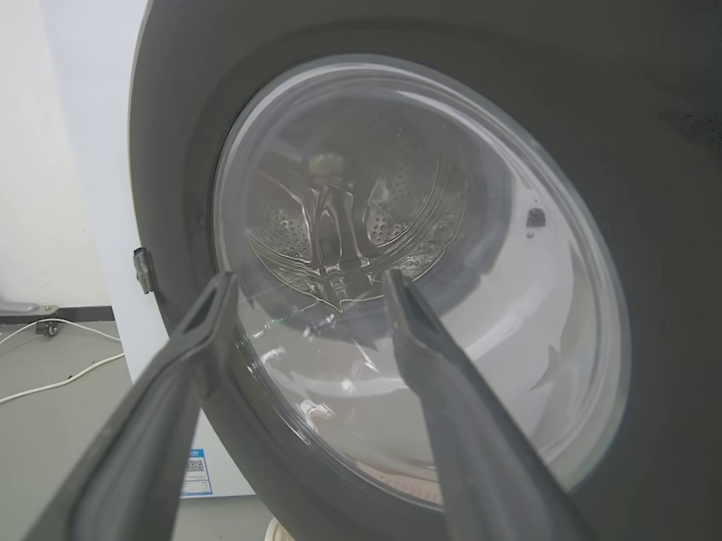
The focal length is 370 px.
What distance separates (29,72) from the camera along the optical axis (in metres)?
0.74

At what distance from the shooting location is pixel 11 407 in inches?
28.64

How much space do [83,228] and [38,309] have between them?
0.30m

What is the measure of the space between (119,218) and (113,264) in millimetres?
56

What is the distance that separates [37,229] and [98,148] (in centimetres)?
85.2

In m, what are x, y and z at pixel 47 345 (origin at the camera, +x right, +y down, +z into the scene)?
(-0.867, 0.211, 0.927)

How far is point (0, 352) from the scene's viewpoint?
883 millimetres

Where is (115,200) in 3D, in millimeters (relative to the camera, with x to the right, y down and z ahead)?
(-248, -71, 345)

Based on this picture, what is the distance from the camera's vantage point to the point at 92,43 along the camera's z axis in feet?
0.94

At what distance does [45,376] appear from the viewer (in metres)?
0.82

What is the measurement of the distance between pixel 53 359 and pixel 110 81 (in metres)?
0.91

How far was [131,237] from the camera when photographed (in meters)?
0.36

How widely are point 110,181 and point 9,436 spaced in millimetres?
711

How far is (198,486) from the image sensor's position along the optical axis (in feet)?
1.81

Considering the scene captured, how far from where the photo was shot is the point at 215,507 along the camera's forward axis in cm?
58.5

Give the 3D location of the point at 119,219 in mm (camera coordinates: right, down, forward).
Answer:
(-249, -52, 354)

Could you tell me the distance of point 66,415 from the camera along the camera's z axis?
2.367 ft

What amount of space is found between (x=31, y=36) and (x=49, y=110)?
15.8cm
